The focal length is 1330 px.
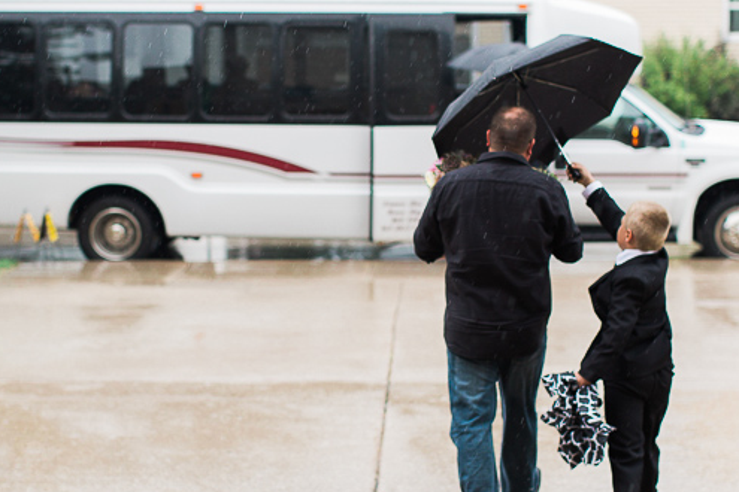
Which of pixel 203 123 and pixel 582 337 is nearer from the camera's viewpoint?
pixel 582 337

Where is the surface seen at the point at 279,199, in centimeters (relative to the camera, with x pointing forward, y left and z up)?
(1292, 88, 46)

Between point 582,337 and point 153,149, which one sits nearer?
point 582,337

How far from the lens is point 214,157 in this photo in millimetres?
12956

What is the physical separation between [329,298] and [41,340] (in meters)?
2.60

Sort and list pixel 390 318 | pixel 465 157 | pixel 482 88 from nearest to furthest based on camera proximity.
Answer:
pixel 482 88 < pixel 465 157 < pixel 390 318

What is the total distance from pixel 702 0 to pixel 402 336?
22.9 metres

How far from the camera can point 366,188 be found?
42.1 ft

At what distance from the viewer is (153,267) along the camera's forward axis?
12.6 metres

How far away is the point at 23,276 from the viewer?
11.9 m

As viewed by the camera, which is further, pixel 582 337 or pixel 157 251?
pixel 157 251

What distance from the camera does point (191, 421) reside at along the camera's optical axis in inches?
268

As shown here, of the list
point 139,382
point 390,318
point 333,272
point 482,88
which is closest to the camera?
point 482,88

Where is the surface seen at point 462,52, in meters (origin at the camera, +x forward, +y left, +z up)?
(12.96, -0.90, 1.89)

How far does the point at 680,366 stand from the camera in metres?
8.04

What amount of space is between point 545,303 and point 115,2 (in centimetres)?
910

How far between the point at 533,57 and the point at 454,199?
0.77 meters

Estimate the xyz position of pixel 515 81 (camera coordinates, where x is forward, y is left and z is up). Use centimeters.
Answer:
(534, -59, 66)

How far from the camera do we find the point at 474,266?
480cm

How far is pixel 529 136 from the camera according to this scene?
486cm

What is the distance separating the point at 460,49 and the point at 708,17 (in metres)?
18.6

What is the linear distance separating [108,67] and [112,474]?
25.4ft

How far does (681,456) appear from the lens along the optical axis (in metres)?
6.21
